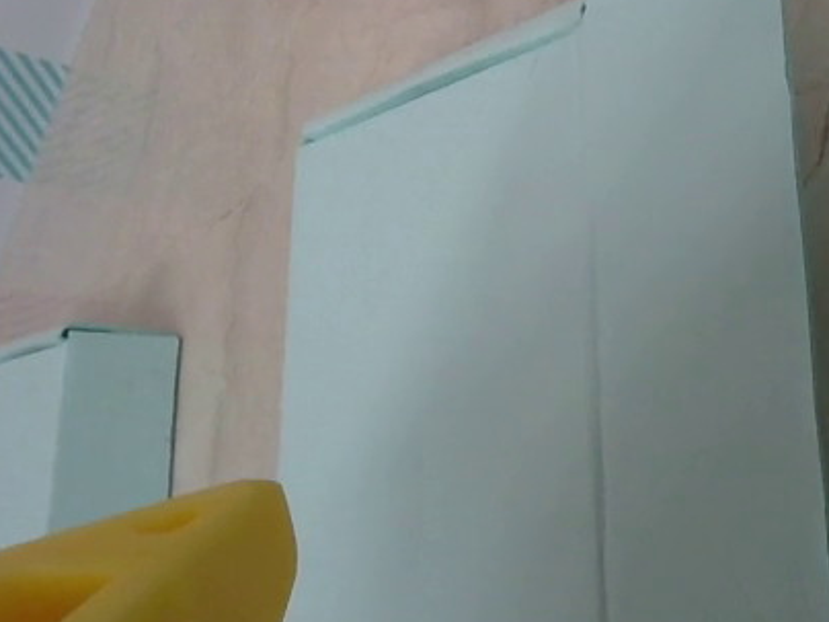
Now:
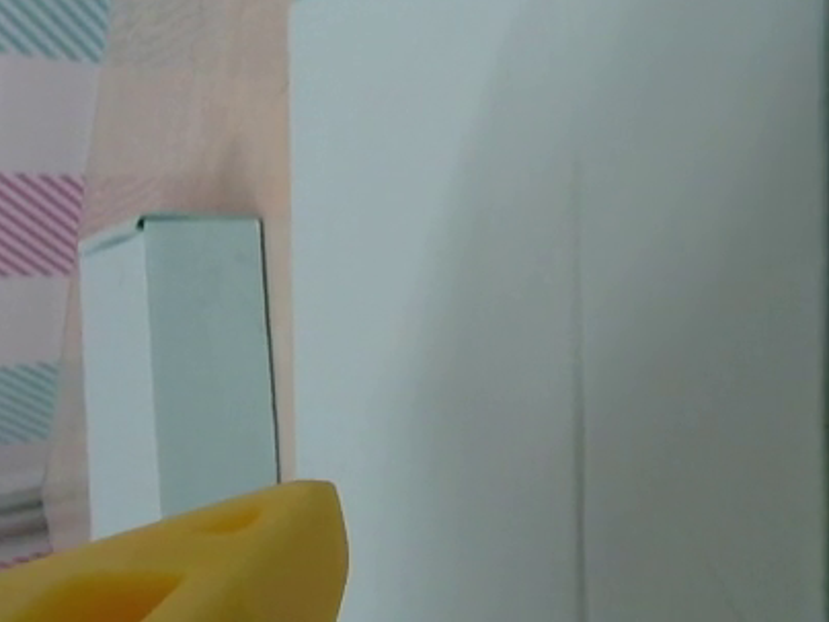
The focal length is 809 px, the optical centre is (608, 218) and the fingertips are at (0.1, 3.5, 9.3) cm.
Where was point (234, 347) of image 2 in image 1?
[138, 457]
